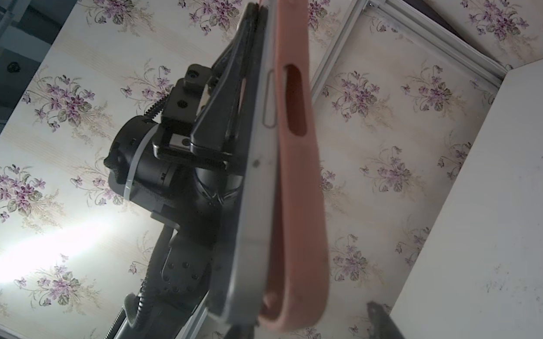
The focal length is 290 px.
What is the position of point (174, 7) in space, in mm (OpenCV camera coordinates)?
(-217, -350, 696)

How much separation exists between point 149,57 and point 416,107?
650 mm

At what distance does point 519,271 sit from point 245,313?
50.7 centimetres

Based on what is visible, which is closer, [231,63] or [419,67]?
[231,63]

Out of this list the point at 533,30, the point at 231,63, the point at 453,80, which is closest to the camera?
the point at 231,63

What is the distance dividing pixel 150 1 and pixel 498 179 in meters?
0.821

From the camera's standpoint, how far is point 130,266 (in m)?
0.719

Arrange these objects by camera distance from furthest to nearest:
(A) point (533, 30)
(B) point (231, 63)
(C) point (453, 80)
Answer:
(C) point (453, 80), (A) point (533, 30), (B) point (231, 63)

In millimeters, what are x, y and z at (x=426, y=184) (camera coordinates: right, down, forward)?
(398, 36, 707)

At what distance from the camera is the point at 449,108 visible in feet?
2.282

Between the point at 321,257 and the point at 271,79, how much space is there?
4.8cm

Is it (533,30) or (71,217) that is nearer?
(533,30)

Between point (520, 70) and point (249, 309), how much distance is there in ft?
2.631

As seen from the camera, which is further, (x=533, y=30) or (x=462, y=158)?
(x=462, y=158)

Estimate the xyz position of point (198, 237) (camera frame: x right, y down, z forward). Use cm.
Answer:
(-6.5, 5.8, 28.5)

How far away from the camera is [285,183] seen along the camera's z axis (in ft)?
0.235

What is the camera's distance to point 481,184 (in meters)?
0.551

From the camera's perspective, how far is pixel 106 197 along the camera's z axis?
28.16 inches

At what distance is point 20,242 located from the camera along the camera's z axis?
28.20 inches

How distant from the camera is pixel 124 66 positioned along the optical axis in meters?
0.704

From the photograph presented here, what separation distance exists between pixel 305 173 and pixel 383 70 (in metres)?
0.721

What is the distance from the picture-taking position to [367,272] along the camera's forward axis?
718mm

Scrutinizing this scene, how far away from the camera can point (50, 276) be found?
28.31 inches
